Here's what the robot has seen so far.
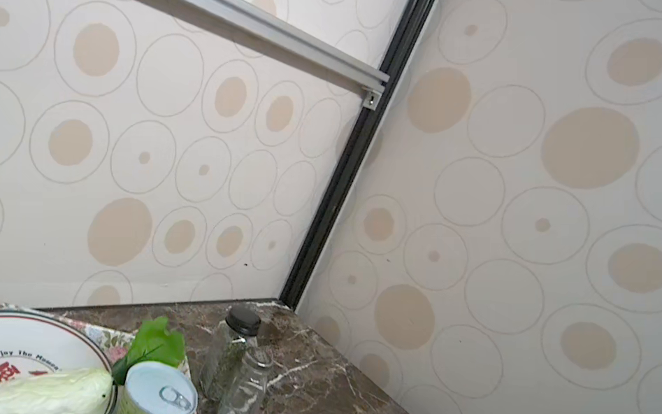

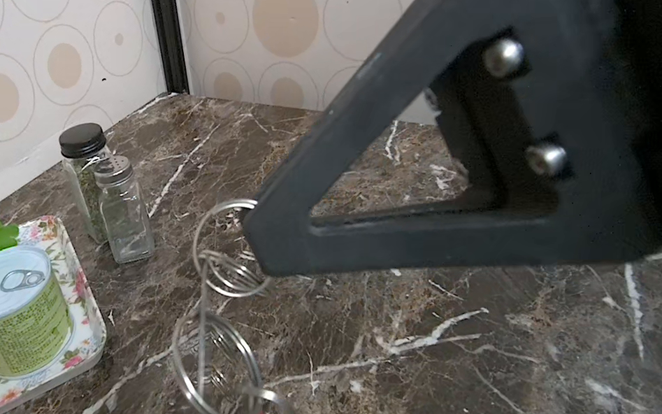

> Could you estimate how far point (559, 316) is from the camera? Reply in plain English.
The z-distance from the camera to point (559, 316) is 0.385 m.
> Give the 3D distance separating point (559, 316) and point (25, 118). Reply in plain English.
From point (559, 316) to point (25, 118) it is 0.606 m.
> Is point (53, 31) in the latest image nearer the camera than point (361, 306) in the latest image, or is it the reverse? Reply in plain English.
Between point (53, 31) in the latest image and point (361, 306) in the latest image, the one closer to the camera is point (361, 306) in the latest image.
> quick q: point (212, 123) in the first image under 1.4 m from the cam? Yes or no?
yes
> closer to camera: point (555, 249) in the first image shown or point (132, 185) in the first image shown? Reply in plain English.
Checking point (555, 249) in the first image shown against point (132, 185) in the first image shown, the one with less depth is point (132, 185) in the first image shown.
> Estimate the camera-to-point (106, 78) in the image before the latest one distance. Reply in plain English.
Point (106, 78) in the image before the latest one is at a depth of 0.529 m.
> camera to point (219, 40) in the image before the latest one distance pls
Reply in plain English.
The estimated depth of point (219, 40) in the image before the latest one from the camera is 0.634 m.
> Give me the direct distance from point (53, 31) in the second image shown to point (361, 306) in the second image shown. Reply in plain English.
The segment joining point (53, 31) in the second image shown and point (361, 306) in the second image shown has a length of 0.525 m.
